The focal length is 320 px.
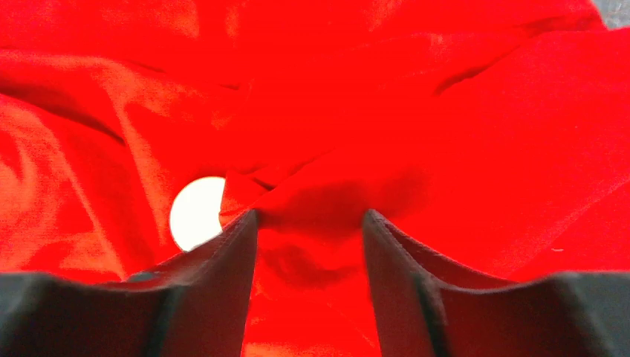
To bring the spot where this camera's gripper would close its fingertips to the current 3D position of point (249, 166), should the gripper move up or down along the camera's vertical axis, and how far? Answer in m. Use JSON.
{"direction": "up", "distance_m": 0.024}

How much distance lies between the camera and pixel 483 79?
0.158 meters

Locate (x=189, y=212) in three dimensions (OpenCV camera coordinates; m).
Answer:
(-0.065, 0.017, 0.169)

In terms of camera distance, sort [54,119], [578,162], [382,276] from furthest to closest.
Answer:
1. [54,119]
2. [578,162]
3. [382,276]

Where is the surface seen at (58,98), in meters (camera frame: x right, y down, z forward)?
(-0.147, -0.047, 0.184)

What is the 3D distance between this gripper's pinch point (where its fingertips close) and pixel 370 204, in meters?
0.033

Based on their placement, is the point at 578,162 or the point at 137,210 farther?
the point at 137,210

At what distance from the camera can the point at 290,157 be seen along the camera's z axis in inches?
6.89

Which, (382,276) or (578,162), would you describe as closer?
(382,276)

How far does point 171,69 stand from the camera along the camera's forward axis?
182 mm

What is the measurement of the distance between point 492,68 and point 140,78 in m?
0.180

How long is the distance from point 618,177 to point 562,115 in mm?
37

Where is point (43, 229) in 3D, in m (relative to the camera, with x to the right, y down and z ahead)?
(-0.161, 0.030, 0.190)

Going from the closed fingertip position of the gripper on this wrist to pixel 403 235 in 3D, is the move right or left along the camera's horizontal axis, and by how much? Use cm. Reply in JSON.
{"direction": "right", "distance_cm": 3.3}

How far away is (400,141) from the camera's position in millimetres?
162

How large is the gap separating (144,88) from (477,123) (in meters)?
0.171

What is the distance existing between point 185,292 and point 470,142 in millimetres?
144

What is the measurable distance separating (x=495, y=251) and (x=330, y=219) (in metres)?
0.082

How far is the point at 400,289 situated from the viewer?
9.9 cm

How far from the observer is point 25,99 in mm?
184

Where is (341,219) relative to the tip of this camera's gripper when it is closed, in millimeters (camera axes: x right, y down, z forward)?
(16, 3, 13)

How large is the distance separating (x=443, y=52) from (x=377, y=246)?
0.346 ft

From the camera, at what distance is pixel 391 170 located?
6.20 inches

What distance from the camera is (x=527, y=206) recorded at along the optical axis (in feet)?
0.509

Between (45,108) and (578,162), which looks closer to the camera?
(578,162)

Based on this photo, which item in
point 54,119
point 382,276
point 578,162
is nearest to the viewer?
point 382,276

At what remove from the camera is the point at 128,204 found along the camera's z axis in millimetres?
177
